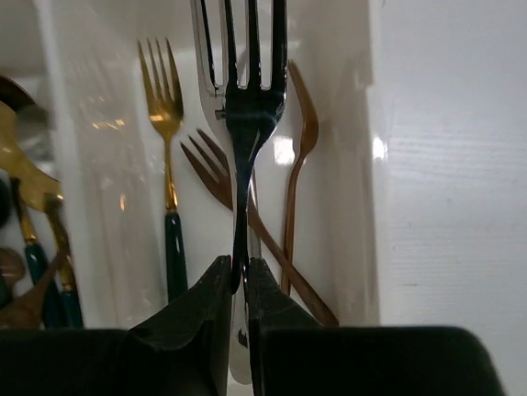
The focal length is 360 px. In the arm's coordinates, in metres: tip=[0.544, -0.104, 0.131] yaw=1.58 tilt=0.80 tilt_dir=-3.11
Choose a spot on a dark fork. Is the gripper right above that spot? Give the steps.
Dark fork: pixel (252, 102)
Where the gripper would land: (240, 264)
Error right in the picture ≈ 0.007 m
Error up in the picture ≈ 0.060 m
Picture right, in the arm's axes = (cos(yaw), sin(yaw)) = (cos(1.58), sin(1.58)) = (-0.009, 1.000)
Picture up, in the arm's axes = (-sin(yaw), cos(yaw)) = (-1.000, -0.009)
Move = error right × picture right + error up × picture up = 0.007 × (-0.009, 1.000) + 0.060 × (-1.000, -0.009) = (-0.060, 0.006) m
Goal = tip + move = (0.544, -0.104) + (-0.060, 0.006) = (0.484, -0.098) m
Length of the move = √((-0.060)² + 0.006²) = 0.060 m
Lined up (within 0.02 m)? 0.060 ≥ 0.02, so no
